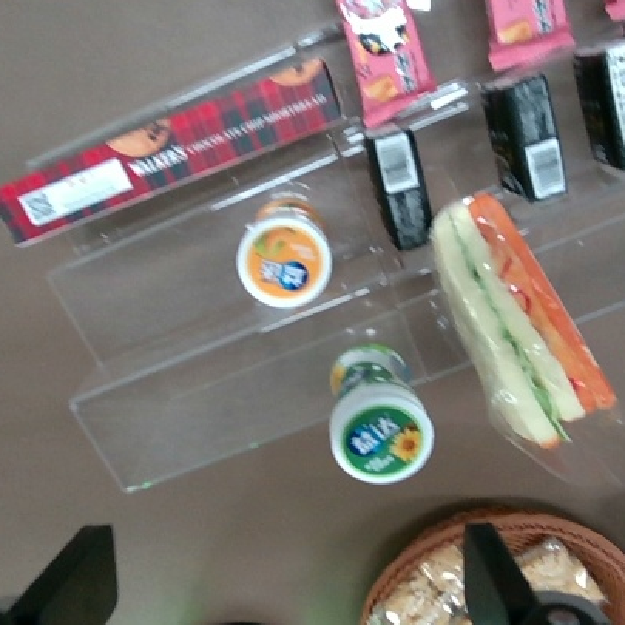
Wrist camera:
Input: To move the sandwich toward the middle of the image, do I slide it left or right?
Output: Left
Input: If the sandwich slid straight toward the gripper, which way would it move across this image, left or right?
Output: Left
